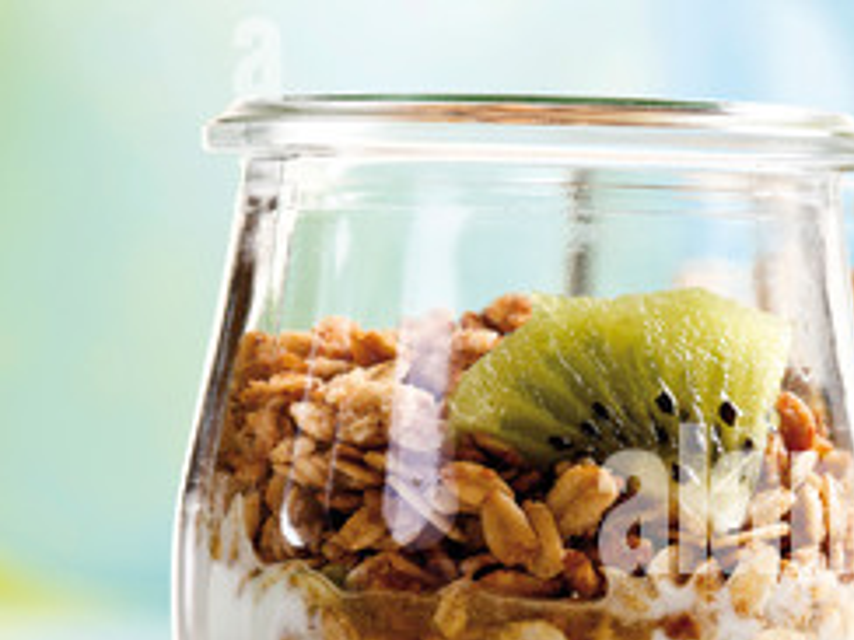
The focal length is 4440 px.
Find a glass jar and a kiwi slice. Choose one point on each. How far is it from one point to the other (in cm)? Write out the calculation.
Glass jar: at (530, 512), depth ≈ 43.4 cm
Kiwi slice: at (628, 379), depth ≈ 43.7 cm
Difference in the image plane ≈ 1.6 cm
Depth difference = 43.7 - 43.4 = 0.3 cm
Total distance = sqrt(difference in the image plane^2 + depth difference^2) = sqrt(1.6^2 + 0.3^2) = 1.6 cm
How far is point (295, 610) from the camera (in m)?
0.442
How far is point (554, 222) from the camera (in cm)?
45.1
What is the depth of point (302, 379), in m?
0.448
